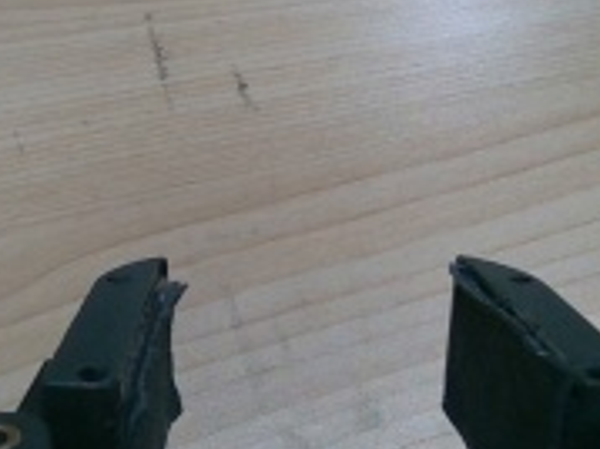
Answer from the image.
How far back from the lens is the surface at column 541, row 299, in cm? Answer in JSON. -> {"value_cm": 9.1}
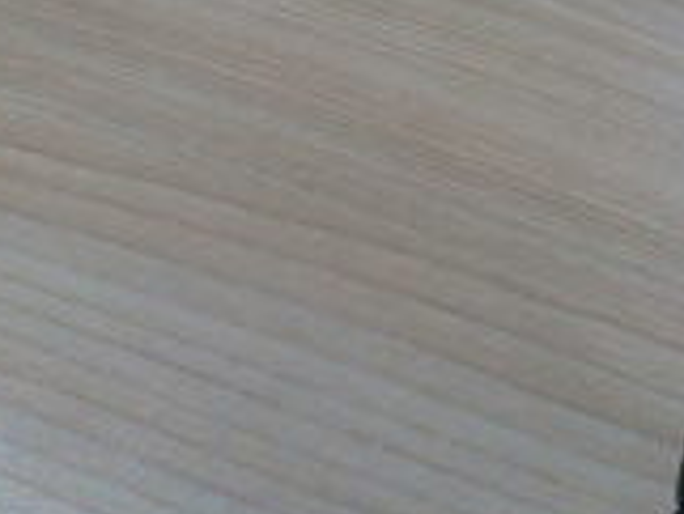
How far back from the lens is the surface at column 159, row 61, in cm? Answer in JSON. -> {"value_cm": 19.0}
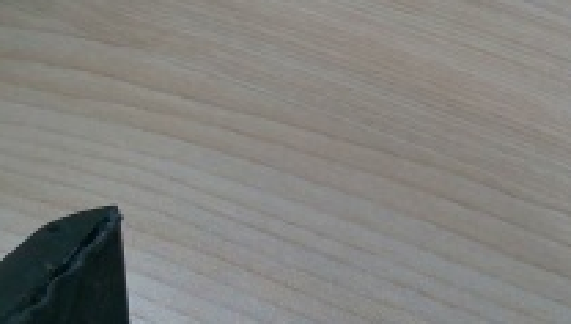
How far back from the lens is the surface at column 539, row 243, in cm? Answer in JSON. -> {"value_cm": 14.8}
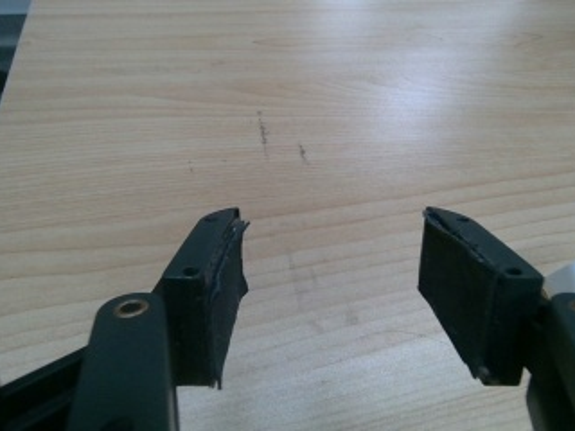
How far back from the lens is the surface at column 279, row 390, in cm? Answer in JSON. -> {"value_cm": 14.9}
